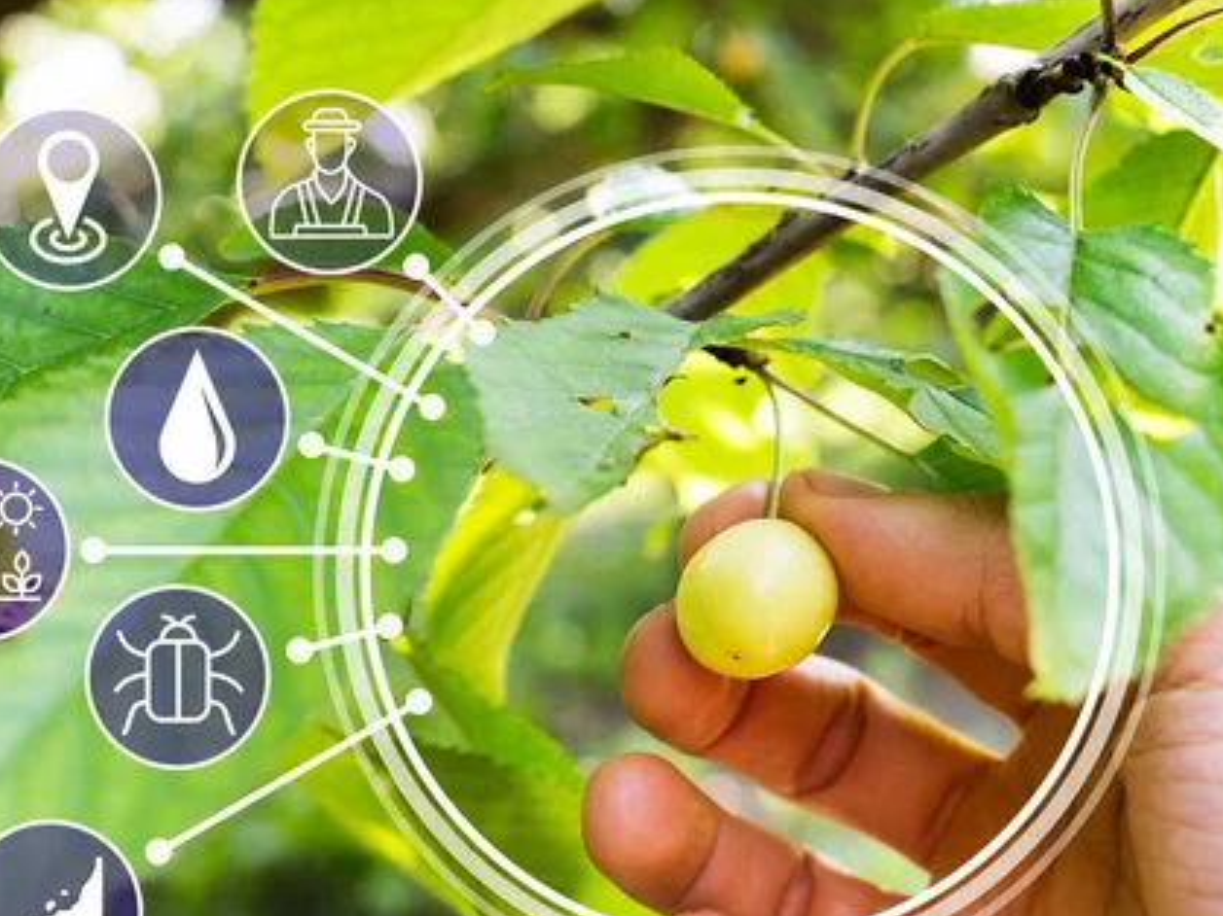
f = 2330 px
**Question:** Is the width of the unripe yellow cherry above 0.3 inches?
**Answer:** Yes

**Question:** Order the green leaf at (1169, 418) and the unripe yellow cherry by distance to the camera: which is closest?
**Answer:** The green leaf

